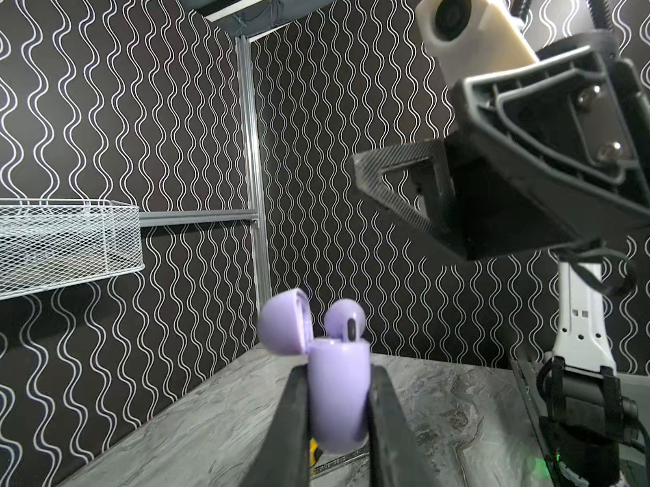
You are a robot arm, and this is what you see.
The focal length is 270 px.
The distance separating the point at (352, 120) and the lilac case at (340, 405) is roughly 781 millimeters.
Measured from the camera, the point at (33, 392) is 491 millimeters away.
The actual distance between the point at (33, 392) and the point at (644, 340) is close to 1144 millimeters.
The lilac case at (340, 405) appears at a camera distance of 74 millimeters.
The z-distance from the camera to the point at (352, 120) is 757 millimeters.
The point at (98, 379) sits 570 millimeters from the camera.
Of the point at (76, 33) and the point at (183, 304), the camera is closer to the point at (76, 33).
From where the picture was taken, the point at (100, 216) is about 446 millimeters away.
